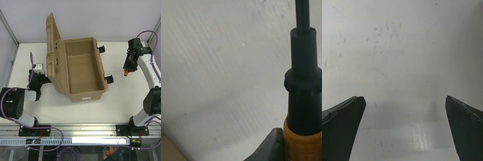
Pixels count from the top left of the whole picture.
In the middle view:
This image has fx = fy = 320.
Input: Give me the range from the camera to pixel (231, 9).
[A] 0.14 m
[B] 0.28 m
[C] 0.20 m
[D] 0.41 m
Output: [B] 0.28 m
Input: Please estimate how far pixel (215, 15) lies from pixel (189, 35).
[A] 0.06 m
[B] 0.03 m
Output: [B] 0.03 m
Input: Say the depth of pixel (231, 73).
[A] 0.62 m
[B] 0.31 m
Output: [B] 0.31 m
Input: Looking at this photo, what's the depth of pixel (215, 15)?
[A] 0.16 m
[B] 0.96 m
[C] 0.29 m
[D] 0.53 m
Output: [C] 0.29 m
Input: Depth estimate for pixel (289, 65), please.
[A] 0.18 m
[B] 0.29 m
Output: [B] 0.29 m
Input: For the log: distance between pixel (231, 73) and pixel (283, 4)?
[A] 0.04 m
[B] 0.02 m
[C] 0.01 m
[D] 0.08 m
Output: [D] 0.08 m
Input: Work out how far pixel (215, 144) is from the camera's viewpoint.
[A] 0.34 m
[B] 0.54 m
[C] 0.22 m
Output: [A] 0.34 m
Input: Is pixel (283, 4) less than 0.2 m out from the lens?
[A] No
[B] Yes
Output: [A] No
